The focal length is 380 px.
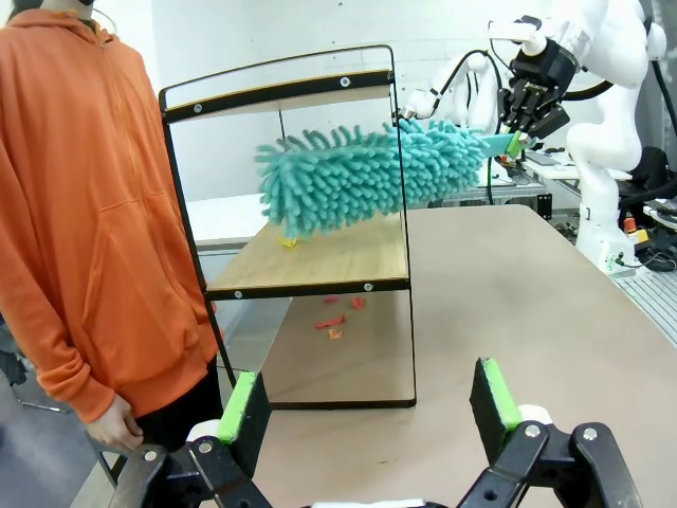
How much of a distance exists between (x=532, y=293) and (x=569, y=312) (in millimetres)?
83

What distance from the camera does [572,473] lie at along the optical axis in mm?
77

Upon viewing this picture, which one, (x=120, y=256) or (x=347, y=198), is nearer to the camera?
(x=347, y=198)

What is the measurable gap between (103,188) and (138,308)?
18.2cm

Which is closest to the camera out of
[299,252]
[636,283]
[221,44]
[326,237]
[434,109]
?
[299,252]

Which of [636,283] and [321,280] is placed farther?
[636,283]

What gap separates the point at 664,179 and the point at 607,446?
113.30 inches

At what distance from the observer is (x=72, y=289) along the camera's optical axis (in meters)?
0.43

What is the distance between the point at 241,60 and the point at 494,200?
2388mm

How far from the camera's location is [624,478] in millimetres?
61

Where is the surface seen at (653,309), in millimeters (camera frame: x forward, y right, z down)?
(685, 747, 118)

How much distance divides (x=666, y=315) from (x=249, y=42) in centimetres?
361.0

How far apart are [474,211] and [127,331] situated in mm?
923

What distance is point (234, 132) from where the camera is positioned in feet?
8.27

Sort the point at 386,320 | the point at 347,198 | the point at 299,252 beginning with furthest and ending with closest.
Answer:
1. the point at 386,320
2. the point at 299,252
3. the point at 347,198

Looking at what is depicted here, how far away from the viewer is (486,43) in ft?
9.84

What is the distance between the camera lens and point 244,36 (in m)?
2.96

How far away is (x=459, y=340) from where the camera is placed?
1.665 feet

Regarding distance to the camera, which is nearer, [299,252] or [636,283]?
[299,252]

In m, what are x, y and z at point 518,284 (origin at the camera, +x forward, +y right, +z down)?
(0.626, 0.318, 0.043)

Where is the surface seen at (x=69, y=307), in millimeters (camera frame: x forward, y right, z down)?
(432, -371, 65)

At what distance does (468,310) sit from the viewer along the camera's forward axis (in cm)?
57.5

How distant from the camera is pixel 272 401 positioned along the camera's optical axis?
0.43 m
